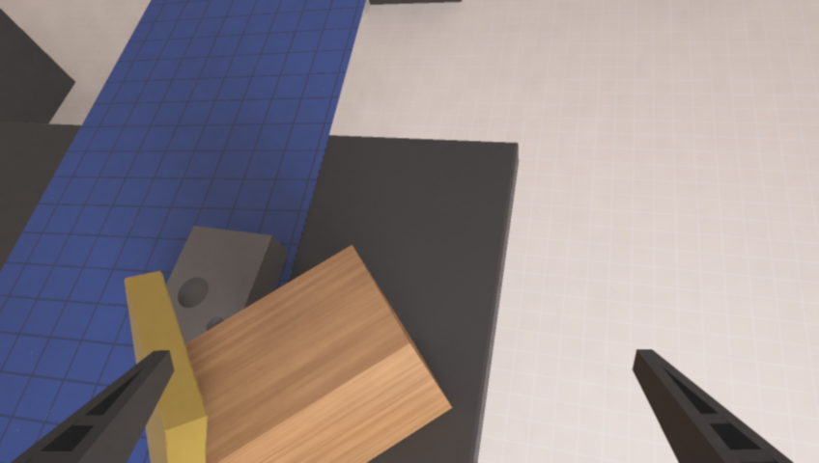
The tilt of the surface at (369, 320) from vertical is 90°.
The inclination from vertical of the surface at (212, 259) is 90°.
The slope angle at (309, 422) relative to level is 90°.
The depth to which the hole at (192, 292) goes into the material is 0.7 centimeters.
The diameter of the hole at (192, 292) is 2.2 centimeters.
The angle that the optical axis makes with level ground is 59°.
